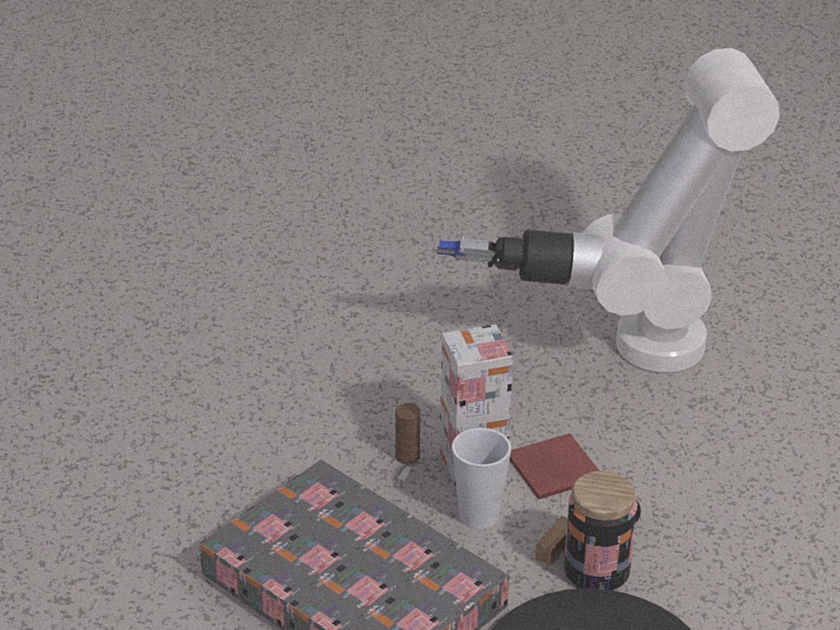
**Question:** From this vantage point, how far off is the jar at 600,531?
**Answer:** 209 centimetres

**Question:** From this vantage point, how far off is the block at 552,542?
**Answer:** 219 centimetres

**Question:** From this vantage point, how far off is the tile at 552,464?
**Answer:** 233 centimetres

**Question:** From this vantage point, how far off is the spot at pixel 538,160?
**Answer:** 295 centimetres

**Question:** From this vantage point, how far off is the box at 349,562?
**Answer:** 212 centimetres

**Question:** From this vantage point, how far off is the spot at pixel 744,200?
**Answer:** 285 centimetres

**Question:** Which lies at a shorter distance from the camera: the spot at pixel 737,174 or the spot at pixel 386,562?
**Answer:** The spot at pixel 386,562

**Question:** i need the depth for the spot at pixel 635,179
**Answer:** 290 centimetres

